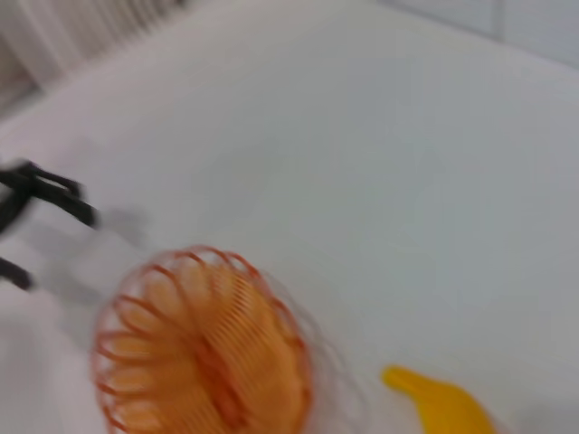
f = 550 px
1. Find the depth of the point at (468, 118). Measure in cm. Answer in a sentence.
It's 47.0 cm away.
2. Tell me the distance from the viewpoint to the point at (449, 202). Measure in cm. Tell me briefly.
Close to 41.8 cm.
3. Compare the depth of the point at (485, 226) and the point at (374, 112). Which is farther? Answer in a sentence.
The point at (374, 112) is deeper.
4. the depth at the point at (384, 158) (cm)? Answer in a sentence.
It's 46.9 cm away.
